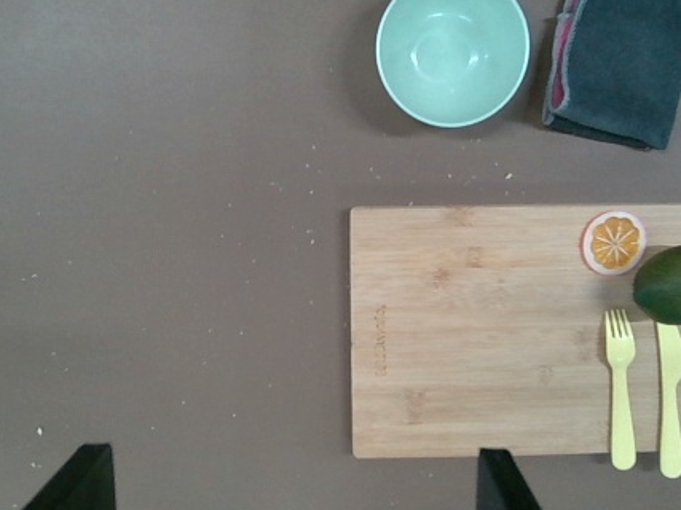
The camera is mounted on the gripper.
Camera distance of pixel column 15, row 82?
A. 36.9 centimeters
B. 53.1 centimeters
B
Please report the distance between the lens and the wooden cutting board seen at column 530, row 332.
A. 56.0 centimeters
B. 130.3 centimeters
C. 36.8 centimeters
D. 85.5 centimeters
A
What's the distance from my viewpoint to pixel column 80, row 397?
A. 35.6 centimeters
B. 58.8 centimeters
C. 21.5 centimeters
B
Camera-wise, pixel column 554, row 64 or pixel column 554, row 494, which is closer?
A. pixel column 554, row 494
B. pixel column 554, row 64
B
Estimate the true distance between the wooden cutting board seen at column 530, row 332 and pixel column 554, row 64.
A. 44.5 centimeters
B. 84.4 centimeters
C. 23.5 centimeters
C
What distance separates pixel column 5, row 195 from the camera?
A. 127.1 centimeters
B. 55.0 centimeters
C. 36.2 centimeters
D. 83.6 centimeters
B
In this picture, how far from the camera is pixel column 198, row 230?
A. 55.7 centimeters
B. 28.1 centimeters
A
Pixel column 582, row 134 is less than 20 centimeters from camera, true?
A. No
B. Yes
A
